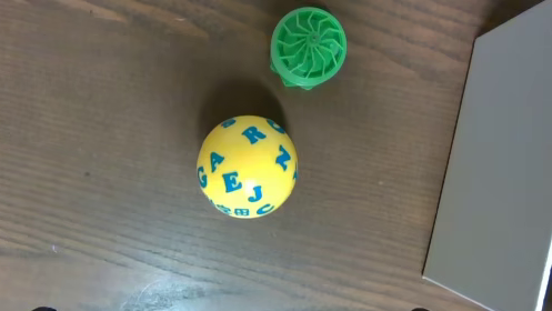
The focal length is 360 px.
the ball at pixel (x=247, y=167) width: 0.06 m
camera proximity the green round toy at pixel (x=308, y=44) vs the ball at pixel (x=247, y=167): the ball
